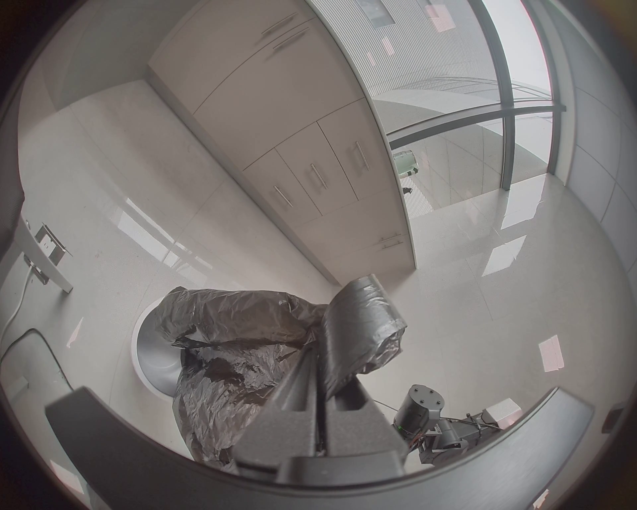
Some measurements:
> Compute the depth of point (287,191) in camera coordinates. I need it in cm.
86 cm
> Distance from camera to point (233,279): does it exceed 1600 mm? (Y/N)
N
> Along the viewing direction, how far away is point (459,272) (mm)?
1067 mm
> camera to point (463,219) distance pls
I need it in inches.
50 in
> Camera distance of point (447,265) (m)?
1.15 m
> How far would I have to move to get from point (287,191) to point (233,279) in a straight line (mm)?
514 mm
